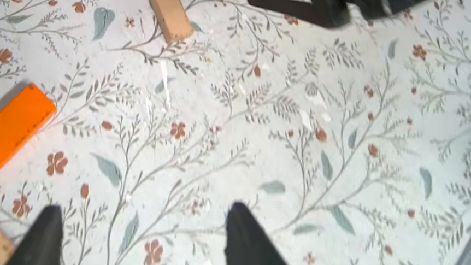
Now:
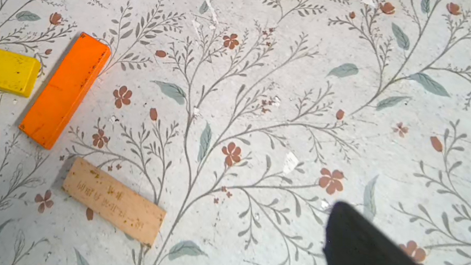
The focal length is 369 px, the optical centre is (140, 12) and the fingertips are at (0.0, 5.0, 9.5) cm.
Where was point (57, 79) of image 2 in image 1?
out of view
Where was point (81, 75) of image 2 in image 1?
[18, 131]
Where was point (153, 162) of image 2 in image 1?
[72, 245]
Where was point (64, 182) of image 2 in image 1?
out of view
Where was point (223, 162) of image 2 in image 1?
[143, 260]
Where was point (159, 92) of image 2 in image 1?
[96, 167]
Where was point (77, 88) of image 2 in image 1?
[10, 145]
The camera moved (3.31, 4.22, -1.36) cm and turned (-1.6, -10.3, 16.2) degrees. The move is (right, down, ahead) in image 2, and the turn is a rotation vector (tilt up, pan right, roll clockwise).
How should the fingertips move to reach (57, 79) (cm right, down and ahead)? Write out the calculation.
Same point in image 1: out of view, so can't triangulate
Depth by eye ≈ 29.9 cm
Right of the camera ≈ -6.8 cm
Down from the camera ≈ 5.1 cm
From the fingertips = (right, down, depth) − fingertips = (-6.8, 5.1, 29.9) − (0.0, 5.0, 9.5) = (-6.8, 0.1, 20.4) cm
Would the fingertips close on that exact spot? no
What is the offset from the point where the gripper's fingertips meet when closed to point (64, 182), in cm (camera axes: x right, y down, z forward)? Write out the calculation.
Same point in image 1: out of view, so can't triangulate
Depth by eye ≈ 26.6 cm
Right of the camera ≈ -5.5 cm
Down from the camera ≈ 11.5 cm
From the fingertips = (right, down, depth) − fingertips = (-5.5, 11.5, 26.6) − (0.0, 5.0, 9.5) = (-5.5, 6.5, 17.1) cm
Would the fingertips close on that exact spot? no
